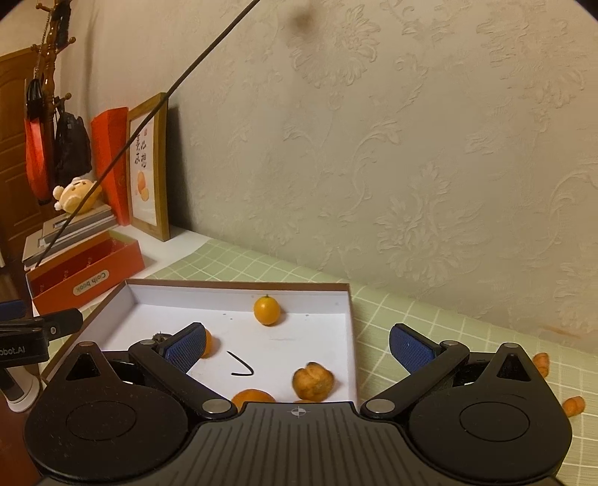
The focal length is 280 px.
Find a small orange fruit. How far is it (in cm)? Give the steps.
Pixel: (266, 309)
Edge pixels: (256, 300), (278, 321)
Size in the image = √((278 - 256)² + (321 - 300)²) = 30 px
Real size ≈ 3.7 cm
Depth = focal length × real size / size in the image = 280 × 3.7 / 30 = 34.5 cm
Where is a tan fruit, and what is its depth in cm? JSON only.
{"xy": [313, 380], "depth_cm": 22.7}
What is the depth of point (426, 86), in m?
0.258
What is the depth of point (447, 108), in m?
0.256
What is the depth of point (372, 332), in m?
0.317
